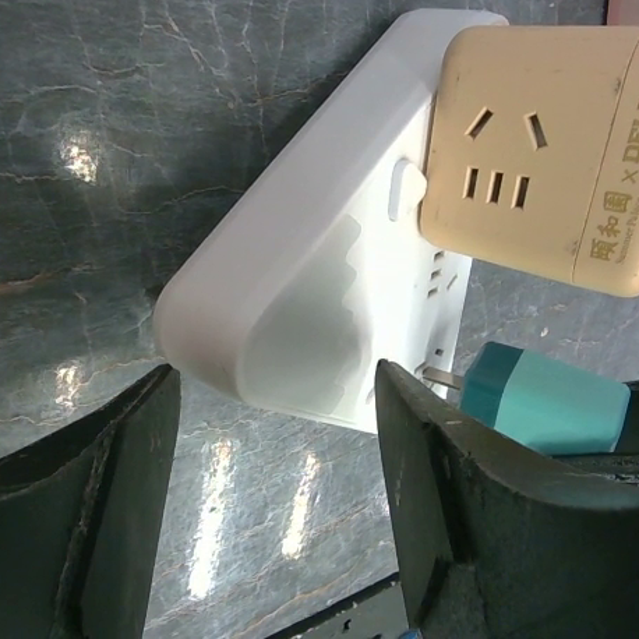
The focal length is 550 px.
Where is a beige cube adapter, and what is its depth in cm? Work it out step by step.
Position in the image: (560, 151)
Edges: (555, 279), (590, 27)
Apparent span = sqrt((590 - 555)^2 + (279 - 27)^2) = 254 px
Actual span: about 5.4 cm
Depth = focal length * actual span / apparent span = 550 * 5.4 / 254 = 11.7 cm
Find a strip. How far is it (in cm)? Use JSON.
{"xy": [317, 289], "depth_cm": 13.0}
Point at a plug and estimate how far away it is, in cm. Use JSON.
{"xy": [544, 402], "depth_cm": 15.8}
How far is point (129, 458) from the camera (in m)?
0.098
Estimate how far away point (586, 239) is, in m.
0.122
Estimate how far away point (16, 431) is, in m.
0.147
